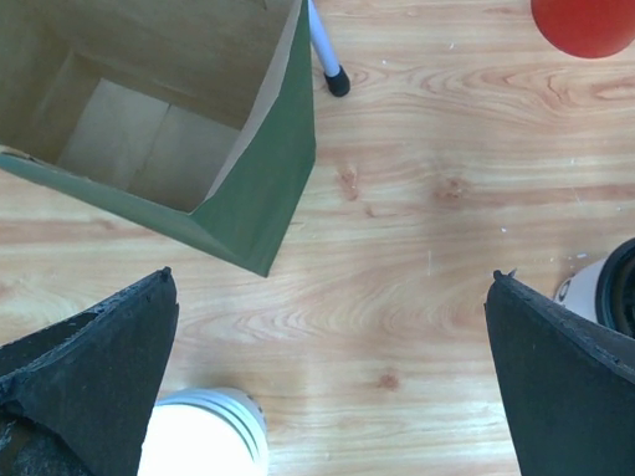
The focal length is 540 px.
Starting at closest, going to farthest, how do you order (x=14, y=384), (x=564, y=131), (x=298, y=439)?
(x=14, y=384), (x=298, y=439), (x=564, y=131)

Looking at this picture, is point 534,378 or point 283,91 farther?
point 283,91

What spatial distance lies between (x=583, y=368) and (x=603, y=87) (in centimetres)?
46.8

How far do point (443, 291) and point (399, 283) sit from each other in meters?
0.037

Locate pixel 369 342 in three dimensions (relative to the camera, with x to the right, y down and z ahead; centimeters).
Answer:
(4.4, 8.7, 44.9)

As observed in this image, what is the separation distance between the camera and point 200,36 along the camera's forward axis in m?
0.316

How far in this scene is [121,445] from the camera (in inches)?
4.47

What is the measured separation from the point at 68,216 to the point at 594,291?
1.372 ft

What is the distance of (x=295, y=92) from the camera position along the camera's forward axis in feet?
0.817

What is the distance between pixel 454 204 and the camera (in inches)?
18.23

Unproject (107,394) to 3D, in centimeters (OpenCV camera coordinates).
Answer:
(-4.0, 3.0, 10.6)

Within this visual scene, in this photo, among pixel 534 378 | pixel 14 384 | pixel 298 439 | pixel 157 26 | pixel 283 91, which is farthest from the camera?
pixel 298 439

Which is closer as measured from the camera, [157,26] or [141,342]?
[141,342]

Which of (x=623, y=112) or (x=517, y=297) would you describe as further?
(x=623, y=112)

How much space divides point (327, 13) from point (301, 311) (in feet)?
0.894

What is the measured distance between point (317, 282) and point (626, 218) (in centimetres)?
27.6

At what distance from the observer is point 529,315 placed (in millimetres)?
117

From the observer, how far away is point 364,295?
0.454m

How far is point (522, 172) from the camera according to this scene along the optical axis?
0.466 m

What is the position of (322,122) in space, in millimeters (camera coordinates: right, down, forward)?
(5, -103, 475)

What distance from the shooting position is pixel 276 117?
0.748 feet

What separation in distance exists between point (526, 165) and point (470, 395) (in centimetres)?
20.4

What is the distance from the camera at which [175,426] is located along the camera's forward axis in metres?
0.282
